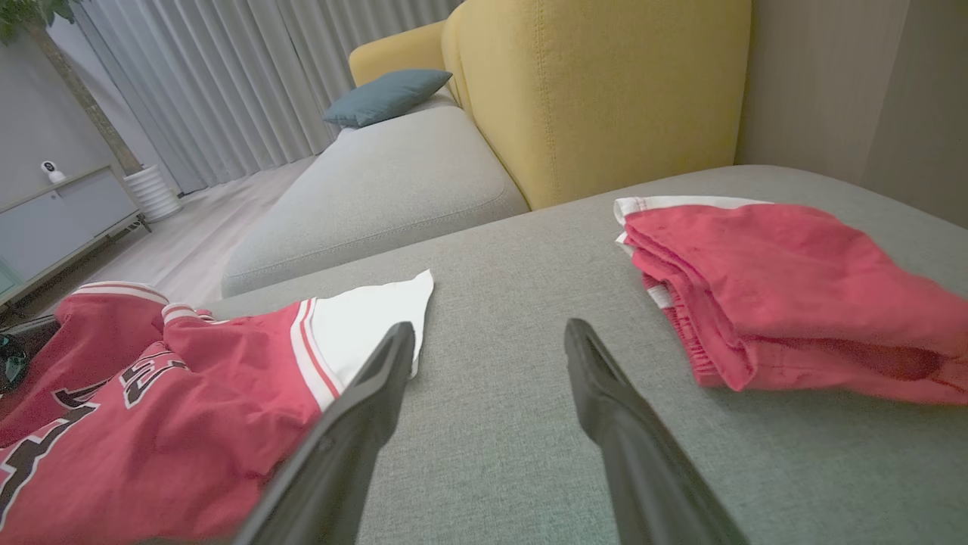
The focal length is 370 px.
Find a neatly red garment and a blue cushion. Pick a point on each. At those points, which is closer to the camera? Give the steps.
Neatly red garment: pixel (798, 312), depth ≈ 15.9 cm
Blue cushion: pixel (381, 99), depth ≈ 150.9 cm
Depths: 15.9 < 150.9
Closer to the camera: neatly red garment
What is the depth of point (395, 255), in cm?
43.0
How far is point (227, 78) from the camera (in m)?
3.04
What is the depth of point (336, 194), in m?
0.72
